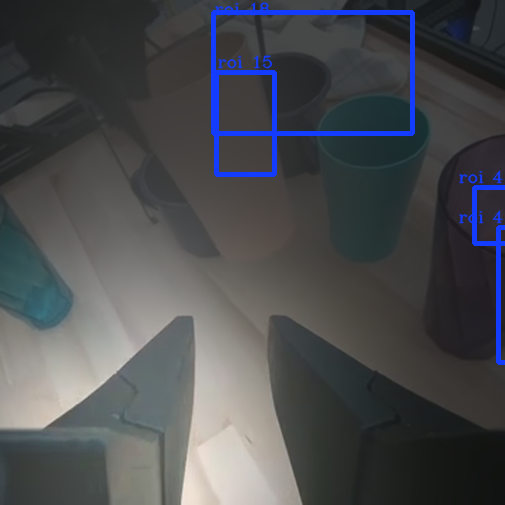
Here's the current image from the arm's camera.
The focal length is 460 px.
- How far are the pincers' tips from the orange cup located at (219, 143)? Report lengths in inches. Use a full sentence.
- The orange cup located at (219, 143) lies roughly 6.6 in from the fingertips.
